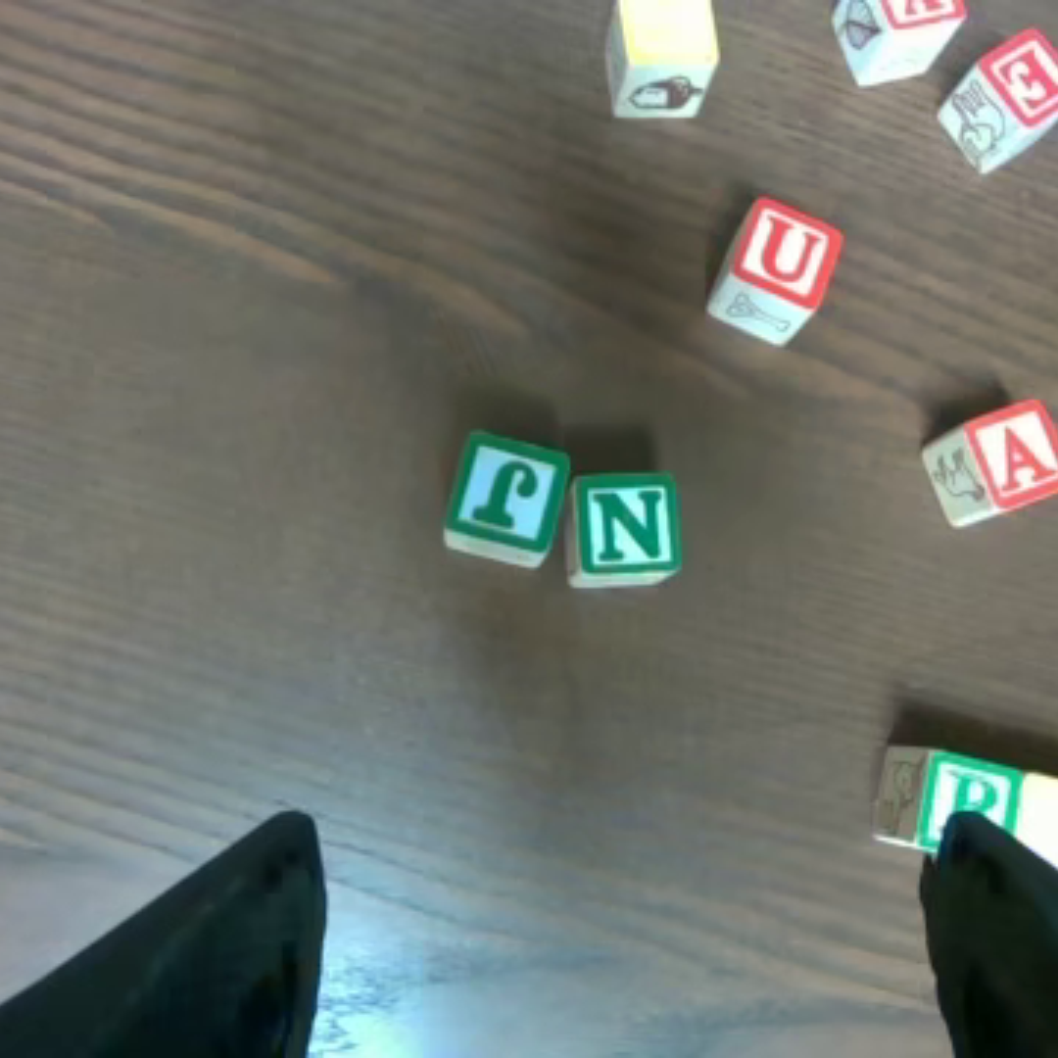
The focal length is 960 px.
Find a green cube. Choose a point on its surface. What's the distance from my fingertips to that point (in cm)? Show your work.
Where the fingertips would meet: pixel (609, 868), depth ≈ 9.5 cm
Green cube: pixel (627, 527), depth ≈ 27.2 cm
Forward = object depth − fingertip depth = 27.2 − 9.5 = 17.7 cm
Right of the fingertips ≈ 0.3 cm
Down from the fingertips ≈ -3.5 cm
Total distance = √(forward² + right² + down²) = √(17.7² + 0.3² + (-3.5)²) = 18.0 cm
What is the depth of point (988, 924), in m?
0.076
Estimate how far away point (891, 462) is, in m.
0.322
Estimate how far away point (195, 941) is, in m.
0.071
